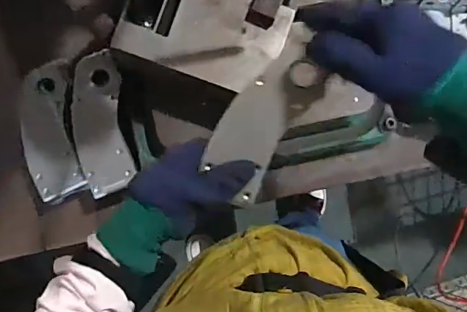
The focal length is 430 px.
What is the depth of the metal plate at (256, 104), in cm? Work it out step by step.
Edge pixels: (300, 23), (207, 167)
Real span: about 16.3 cm
Span in pixels = sqrt((300 - 207)^2 + (167 - 23)^2) = 171 px
Distance from the camera = focal length * real span / span in pixels = 430 * 16.3 / 171 = 41.0 cm
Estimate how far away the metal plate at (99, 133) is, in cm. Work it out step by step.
Edge pixels: (87, 55), (112, 194)
Real span: about 18.3 cm
Span in pixels = sqrt((112 - 87)^2 + (194 - 55)^2) = 141 px
Distance from the camera = focal length * real span / span in pixels = 430 * 18.3 / 141 = 55.8 cm
